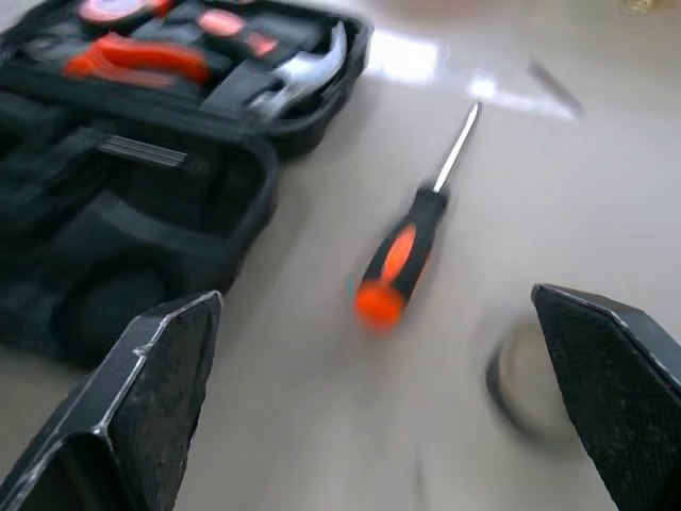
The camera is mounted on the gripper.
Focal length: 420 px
pixel (x=308, y=193) z distance from camera (metres): 0.223
depth reading for pixel (x=65, y=218) (metres): 0.215
pixel (x=615, y=433) depth value (metres): 0.070
